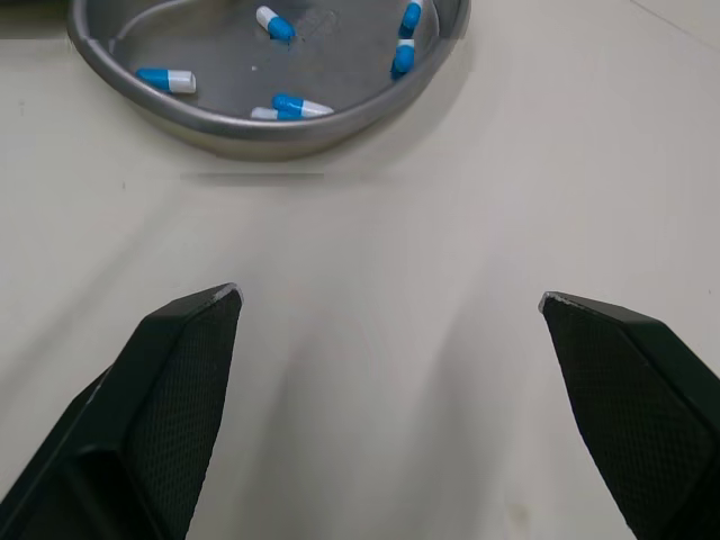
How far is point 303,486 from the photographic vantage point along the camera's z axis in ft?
0.387

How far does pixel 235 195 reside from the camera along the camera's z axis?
0.148 meters

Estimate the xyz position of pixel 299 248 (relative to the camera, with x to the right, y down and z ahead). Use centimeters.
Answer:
(-2.1, -0.9, 14.5)

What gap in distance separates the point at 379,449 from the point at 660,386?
82mm

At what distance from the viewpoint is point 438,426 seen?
13.2 centimetres

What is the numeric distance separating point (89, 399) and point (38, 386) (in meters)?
0.074

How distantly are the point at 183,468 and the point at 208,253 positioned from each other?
8.2 centimetres

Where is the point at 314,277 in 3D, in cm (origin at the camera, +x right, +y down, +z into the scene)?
(-1.6, 0.1, 14.3)

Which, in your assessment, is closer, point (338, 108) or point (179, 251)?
point (179, 251)

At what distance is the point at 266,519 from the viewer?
0.366ft

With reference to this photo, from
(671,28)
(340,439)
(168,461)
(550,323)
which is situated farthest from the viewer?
(671,28)

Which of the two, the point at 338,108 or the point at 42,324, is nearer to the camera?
the point at 42,324

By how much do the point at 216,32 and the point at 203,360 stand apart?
15.5cm

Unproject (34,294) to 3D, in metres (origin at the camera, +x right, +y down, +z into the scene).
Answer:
(-0.094, 0.006, 0.123)

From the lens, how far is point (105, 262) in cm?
13.1

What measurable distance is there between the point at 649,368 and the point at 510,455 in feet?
0.254

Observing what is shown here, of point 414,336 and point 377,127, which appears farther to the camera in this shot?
point 377,127

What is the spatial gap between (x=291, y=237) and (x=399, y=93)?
66mm

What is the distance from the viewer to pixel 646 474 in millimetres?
67

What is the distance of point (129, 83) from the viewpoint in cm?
13.4

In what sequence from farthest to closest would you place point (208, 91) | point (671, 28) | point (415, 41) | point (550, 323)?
point (671, 28)
point (415, 41)
point (208, 91)
point (550, 323)

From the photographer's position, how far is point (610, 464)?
0.076m

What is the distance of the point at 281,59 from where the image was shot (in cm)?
17.9
